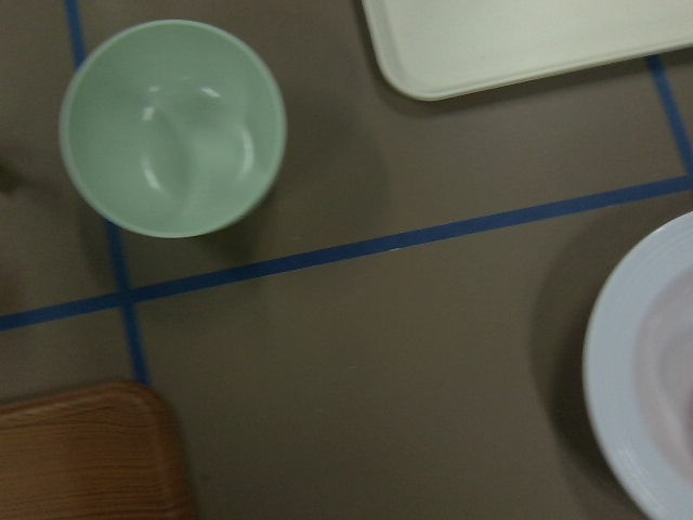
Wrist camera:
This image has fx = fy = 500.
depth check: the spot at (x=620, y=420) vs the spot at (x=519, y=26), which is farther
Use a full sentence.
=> Given the spot at (x=620, y=420) and the spot at (x=519, y=26), the farther one from the lens is the spot at (x=519, y=26).
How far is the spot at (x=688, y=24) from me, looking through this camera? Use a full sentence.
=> The picture puts the spot at (x=688, y=24) at a depth of 0.343 m.
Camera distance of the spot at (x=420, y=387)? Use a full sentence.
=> The spot at (x=420, y=387) is at a depth of 0.330 m.
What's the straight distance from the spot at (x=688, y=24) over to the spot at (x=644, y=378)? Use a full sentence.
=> Measured point to point, the spot at (x=688, y=24) and the spot at (x=644, y=378) are 0.244 m apart.
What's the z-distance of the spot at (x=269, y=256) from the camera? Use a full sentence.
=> The spot at (x=269, y=256) is at a depth of 0.344 m.
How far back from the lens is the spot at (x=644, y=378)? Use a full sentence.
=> The distance between the camera and the spot at (x=644, y=378) comes out to 0.303 m.
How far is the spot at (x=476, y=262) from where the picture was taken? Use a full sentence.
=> The spot at (x=476, y=262) is at a depth of 0.336 m.
